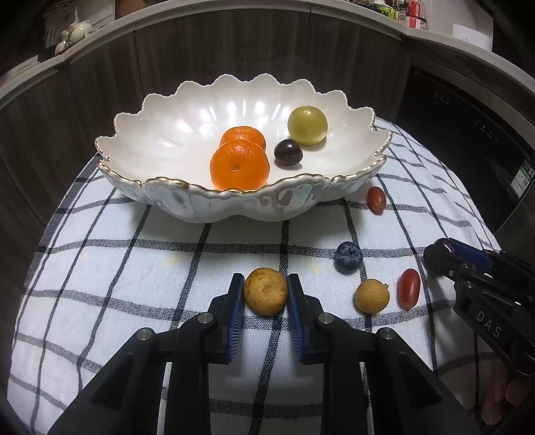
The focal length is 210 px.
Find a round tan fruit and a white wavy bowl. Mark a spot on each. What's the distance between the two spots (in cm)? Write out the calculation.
Round tan fruit: at (265, 292), depth ≈ 10.3 cm
White wavy bowl: at (187, 207), depth ≈ 10.1 cm
Difference across the image ≈ 5.9 cm
Depth difference = 10.3 - 10.1 = 0.2 cm
Total distance = √(difference across the image² + depth difference²) = √(5.9² + 0.2²) = 5.9 cm
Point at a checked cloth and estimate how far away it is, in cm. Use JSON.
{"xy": [133, 267], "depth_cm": 13.0}
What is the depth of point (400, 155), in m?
0.24
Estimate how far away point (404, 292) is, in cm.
11.3
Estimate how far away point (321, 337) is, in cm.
6.9
